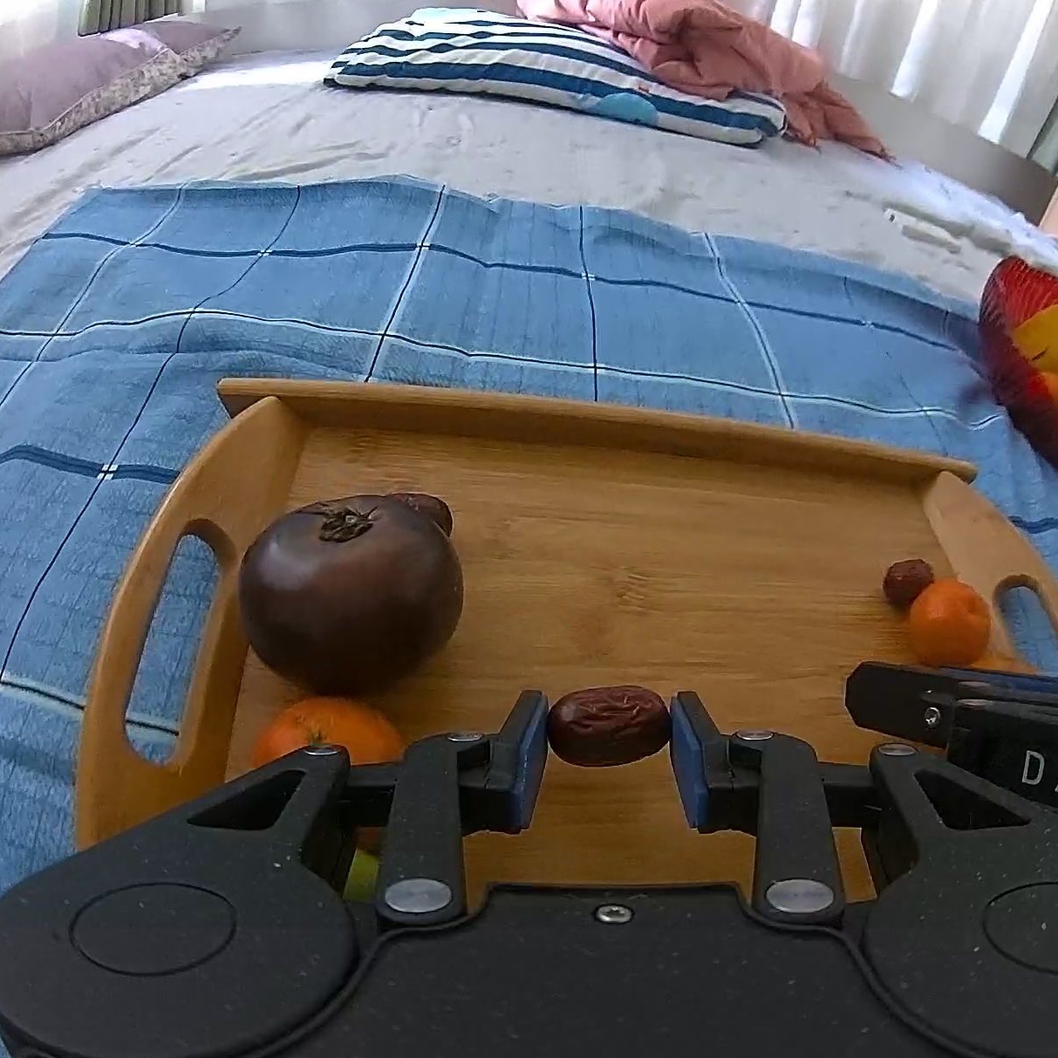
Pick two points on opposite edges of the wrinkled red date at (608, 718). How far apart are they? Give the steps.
True span ≈ 1.9 cm
Opposite edges: (606, 687), (612, 766)
Span in pixels = √((612 - 606)² + (766 - 687)²) = 79 px
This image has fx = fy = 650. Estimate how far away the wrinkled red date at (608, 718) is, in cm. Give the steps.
Distance from the camera = focal length × true span / span in pixels = 650 × 1.9 / 79 = 15.6 cm
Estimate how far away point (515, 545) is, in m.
0.23
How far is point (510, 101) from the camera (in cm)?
76.6
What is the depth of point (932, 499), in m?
0.31
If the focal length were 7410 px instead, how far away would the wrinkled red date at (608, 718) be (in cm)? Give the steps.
Distance from the camera = focal length × true span / span in pixels = 7410 × 1.9 / 79 = 178.2 cm
